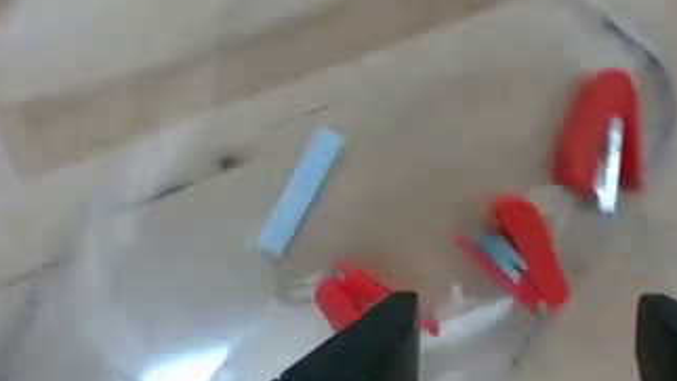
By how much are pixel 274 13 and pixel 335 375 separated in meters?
0.18

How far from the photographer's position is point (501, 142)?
0.23 meters

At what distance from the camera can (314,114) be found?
0.23 m

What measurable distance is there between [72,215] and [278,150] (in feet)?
0.23

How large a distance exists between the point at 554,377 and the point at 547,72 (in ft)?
0.34

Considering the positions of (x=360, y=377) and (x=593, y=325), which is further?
(x=593, y=325)

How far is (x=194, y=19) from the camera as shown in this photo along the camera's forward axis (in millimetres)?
236

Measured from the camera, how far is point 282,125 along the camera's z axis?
9.20 inches

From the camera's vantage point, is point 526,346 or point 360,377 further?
point 526,346

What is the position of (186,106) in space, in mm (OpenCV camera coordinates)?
(-48, -27, 237)

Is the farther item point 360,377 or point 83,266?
point 83,266

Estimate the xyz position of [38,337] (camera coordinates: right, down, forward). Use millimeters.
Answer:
(-96, 49, 242)

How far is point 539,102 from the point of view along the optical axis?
225 millimetres

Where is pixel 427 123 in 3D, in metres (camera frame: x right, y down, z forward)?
(0.031, -0.023, 0.229)

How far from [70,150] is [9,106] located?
23mm

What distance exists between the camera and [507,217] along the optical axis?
224 mm

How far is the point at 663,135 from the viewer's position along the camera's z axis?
8.67 inches

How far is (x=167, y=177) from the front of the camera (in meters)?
0.24

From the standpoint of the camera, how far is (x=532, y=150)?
225 millimetres

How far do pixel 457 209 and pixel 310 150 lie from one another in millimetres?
53

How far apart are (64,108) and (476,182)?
5.35 inches
